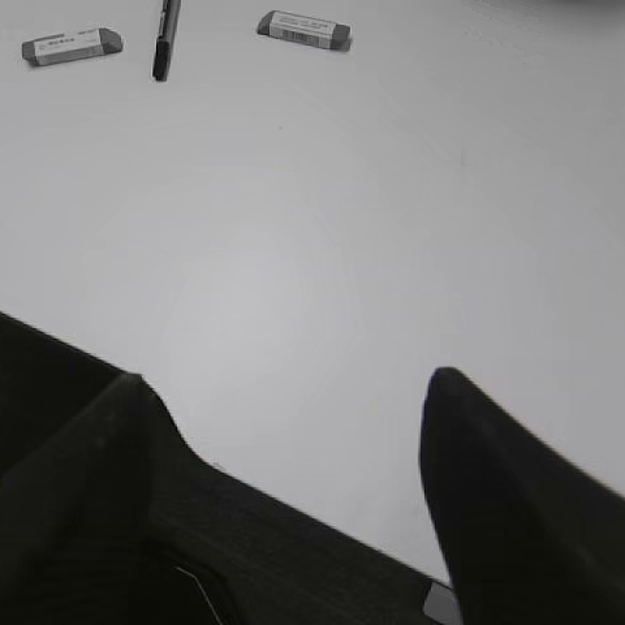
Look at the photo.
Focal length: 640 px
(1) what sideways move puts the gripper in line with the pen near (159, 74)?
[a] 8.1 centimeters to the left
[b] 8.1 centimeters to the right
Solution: a
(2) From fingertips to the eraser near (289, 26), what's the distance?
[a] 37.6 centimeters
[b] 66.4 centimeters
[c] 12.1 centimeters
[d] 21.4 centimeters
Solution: a
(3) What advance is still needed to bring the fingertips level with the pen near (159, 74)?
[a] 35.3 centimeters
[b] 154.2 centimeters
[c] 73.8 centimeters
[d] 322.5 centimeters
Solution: a
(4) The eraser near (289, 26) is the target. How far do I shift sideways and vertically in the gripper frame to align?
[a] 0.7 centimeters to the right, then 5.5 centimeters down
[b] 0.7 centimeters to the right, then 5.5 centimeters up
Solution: b
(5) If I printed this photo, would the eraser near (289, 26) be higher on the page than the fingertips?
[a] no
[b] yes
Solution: b
